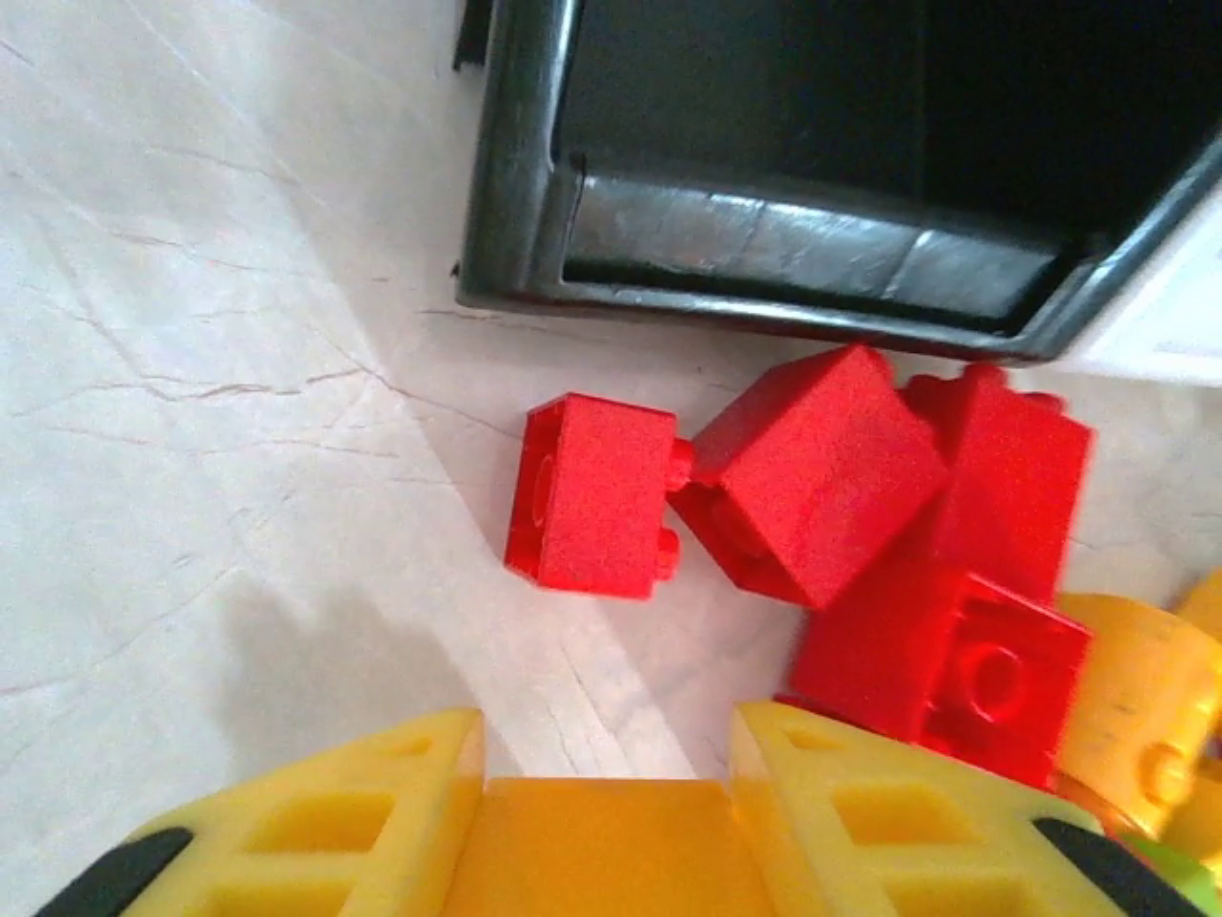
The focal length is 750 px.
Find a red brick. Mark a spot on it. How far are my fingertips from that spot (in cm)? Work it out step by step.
Where the fingertips would meet: pixel (606, 744), depth ≈ 9.3 cm
Red brick: pixel (589, 497), depth ≈ 11.9 cm
Forward = object depth − fingertip depth = 11.9 − 9.3 = 2.6 cm
Right of the fingertips ≈ -0.3 cm
Down from the fingertips ≈ -2.9 cm
Straight-line distance = √(forward² + right² + down²) = √(2.6² + (-0.3)² + (-2.9)²) = 3.9 cm
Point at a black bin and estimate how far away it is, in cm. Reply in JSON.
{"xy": [802, 213], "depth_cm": 12.0}
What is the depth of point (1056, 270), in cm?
13.5
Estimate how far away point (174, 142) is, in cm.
13.2
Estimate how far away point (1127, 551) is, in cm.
19.5
